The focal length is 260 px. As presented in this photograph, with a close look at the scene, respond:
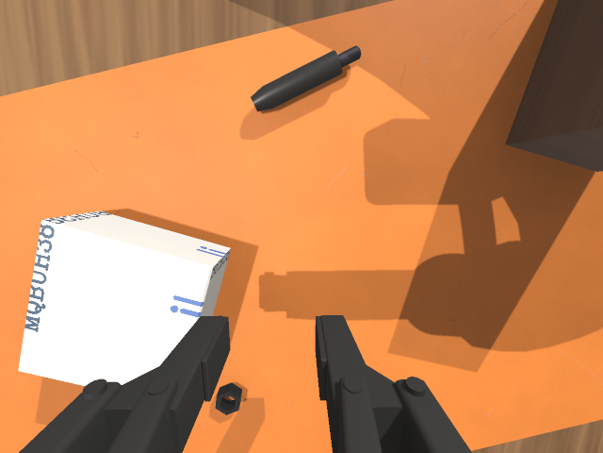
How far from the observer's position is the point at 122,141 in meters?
0.12

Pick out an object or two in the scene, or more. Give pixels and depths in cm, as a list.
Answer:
- box (114,296): 10.3 cm
- plug (303,78): 11.3 cm
- nut (226,403): 14.6 cm

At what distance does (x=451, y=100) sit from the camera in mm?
126

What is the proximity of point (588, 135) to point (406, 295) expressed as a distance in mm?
99

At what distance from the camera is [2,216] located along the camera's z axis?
0.13 meters

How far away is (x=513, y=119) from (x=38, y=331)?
23.3 centimetres

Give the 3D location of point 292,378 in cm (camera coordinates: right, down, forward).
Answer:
(-0.5, 8.7, 14.8)

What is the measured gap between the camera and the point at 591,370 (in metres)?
0.15

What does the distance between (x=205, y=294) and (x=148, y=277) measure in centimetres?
2.3

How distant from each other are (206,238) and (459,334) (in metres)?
0.15

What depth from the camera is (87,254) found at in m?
0.10

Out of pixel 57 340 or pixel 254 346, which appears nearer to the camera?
pixel 57 340

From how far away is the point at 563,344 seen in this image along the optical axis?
151 mm

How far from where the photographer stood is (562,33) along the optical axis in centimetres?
11.4

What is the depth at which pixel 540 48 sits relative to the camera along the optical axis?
12.4 cm

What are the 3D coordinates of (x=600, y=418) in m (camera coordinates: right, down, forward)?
(0.185, 0.119, 0.160)
